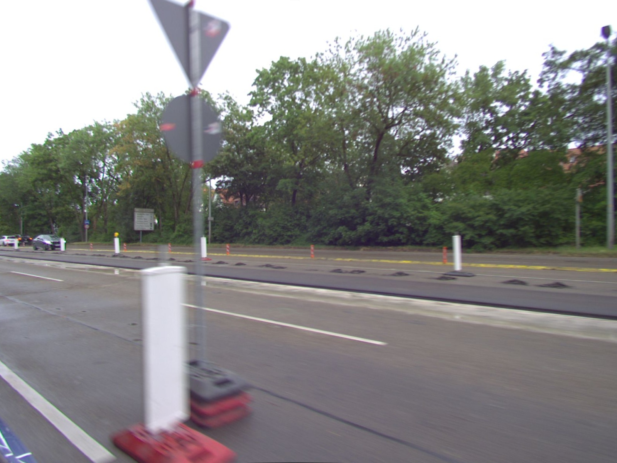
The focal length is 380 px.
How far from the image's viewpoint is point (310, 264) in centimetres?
1778

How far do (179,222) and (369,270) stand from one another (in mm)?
35623

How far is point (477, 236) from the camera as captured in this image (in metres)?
22.7

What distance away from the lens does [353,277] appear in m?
12.3

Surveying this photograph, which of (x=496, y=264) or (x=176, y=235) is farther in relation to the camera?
(x=176, y=235)

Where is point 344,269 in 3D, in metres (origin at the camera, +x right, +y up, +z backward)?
(1.42, -1.44, -15.12)

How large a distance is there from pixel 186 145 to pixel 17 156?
86.5 m

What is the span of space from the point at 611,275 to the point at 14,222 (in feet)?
306

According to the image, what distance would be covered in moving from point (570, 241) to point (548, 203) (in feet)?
7.54

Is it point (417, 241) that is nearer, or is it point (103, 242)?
point (417, 241)

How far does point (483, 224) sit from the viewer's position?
73.8ft

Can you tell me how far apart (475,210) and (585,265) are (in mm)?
8193

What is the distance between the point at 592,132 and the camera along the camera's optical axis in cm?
2268

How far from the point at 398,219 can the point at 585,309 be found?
18801 mm

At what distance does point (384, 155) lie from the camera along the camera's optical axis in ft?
88.2

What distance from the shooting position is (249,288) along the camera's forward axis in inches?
423

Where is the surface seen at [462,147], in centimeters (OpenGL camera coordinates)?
(1275, 673, -3227)

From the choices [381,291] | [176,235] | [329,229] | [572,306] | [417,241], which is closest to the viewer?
[572,306]

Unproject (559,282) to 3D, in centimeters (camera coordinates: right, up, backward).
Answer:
(629, -124, -986)

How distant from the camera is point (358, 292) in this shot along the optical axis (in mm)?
9905

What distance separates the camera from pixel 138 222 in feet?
153

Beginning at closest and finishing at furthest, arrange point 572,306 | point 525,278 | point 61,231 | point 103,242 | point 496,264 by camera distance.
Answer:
point 572,306 → point 525,278 → point 496,264 → point 103,242 → point 61,231

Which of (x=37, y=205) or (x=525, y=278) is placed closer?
(x=525, y=278)
